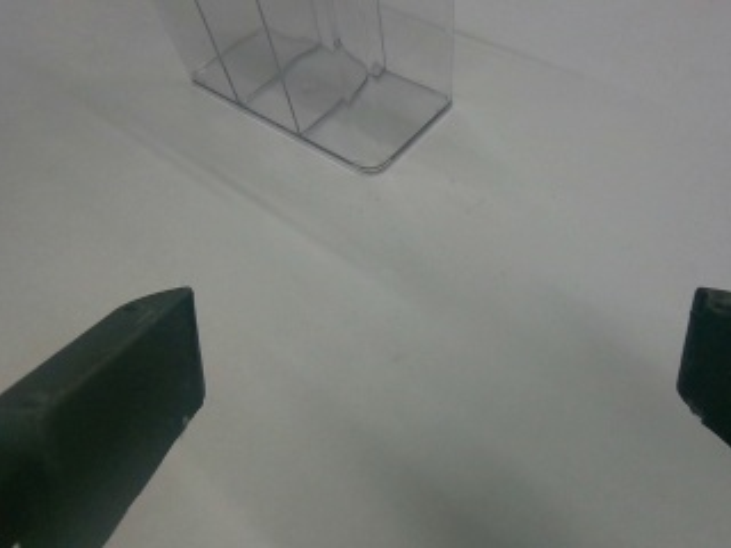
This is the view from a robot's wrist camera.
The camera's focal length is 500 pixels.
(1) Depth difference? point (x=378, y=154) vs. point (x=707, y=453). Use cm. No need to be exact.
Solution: 8 cm
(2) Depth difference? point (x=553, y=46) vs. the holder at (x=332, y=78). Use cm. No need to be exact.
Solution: 6 cm
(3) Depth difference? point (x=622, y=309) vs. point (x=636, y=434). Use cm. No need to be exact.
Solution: 2 cm
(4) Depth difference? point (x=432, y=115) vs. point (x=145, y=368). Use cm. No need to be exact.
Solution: 14 cm
